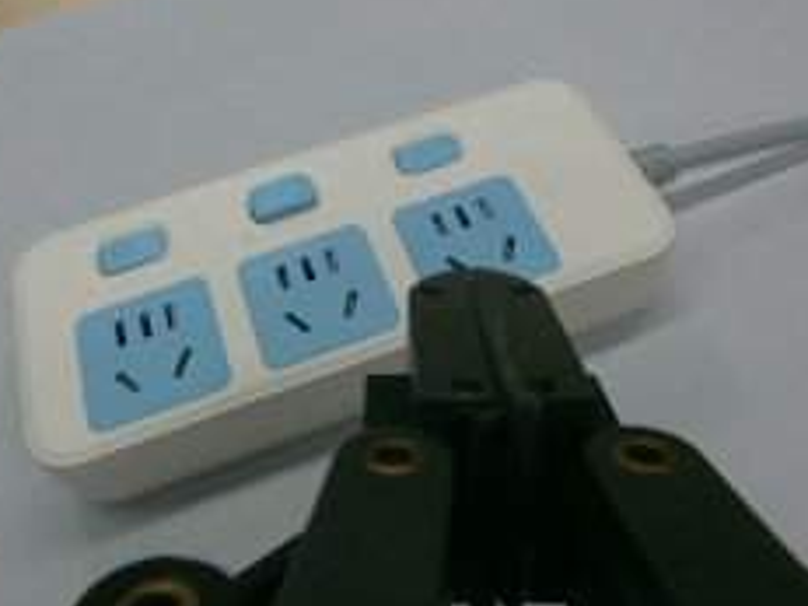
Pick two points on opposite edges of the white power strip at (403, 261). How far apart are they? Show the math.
Real size: about 16.3 cm
Edge pixels: (21, 389), (642, 182)
Apparent size = sqrt((642 - 21)^2 + (389 - 182)^2) = 655 px
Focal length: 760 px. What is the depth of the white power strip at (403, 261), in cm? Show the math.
Depth = focal length * real size / apparent size = 760 * 16.3 / 655 = 18.9 cm
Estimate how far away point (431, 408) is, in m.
0.080
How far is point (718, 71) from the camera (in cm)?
26.6
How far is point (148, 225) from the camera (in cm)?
20.6
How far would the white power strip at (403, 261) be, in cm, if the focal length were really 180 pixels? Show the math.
Depth = focal length * real size / apparent size = 180 * 16.3 / 655 = 4.5 cm
